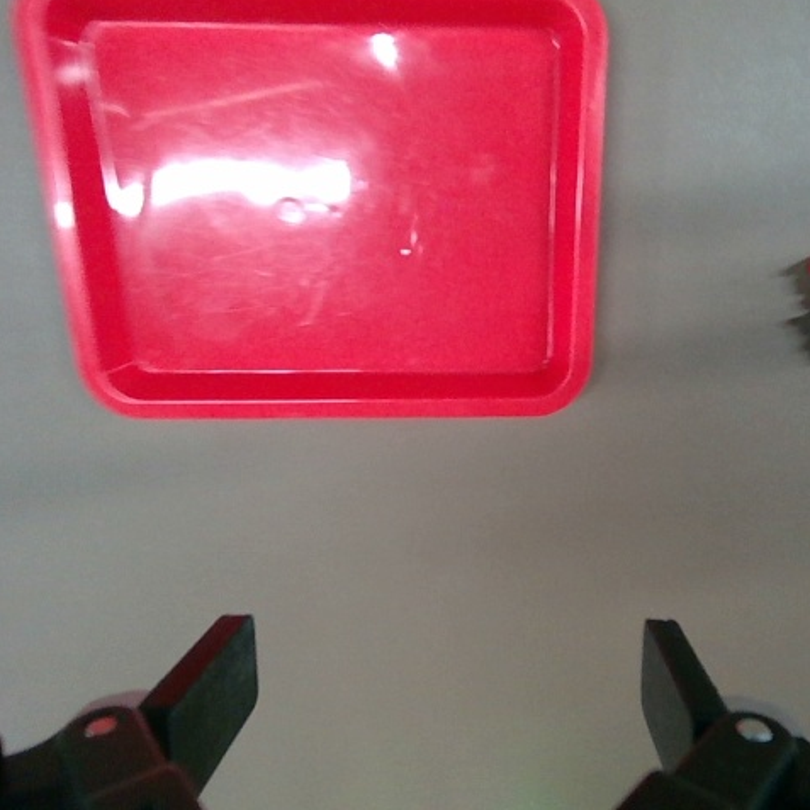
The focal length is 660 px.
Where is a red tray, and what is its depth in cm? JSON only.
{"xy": [325, 389], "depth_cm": 44.9}
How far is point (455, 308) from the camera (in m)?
0.450
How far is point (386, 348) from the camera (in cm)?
45.6
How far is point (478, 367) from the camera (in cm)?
46.4
